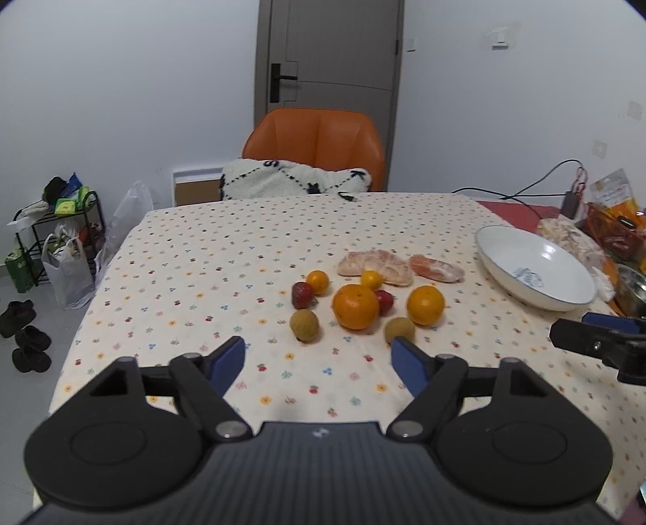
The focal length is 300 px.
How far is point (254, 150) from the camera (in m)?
0.925
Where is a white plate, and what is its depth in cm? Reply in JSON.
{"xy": [528, 265], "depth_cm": 38.5}
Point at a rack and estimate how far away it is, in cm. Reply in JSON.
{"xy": [93, 245], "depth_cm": 136.5}
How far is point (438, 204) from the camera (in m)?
0.592
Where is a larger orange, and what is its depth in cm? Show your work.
Pixel: (355, 305)
Endpoints: (332, 306), (378, 306)
Span in pixels = 378 - 332 = 46 px
True span: about 4.1 cm
Distance from the camera = focal length * true span / span in pixels = 300 * 4.1 / 46 = 26.7 cm
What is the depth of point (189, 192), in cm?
152.3
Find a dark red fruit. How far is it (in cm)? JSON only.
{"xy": [301, 290], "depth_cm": 28.6}
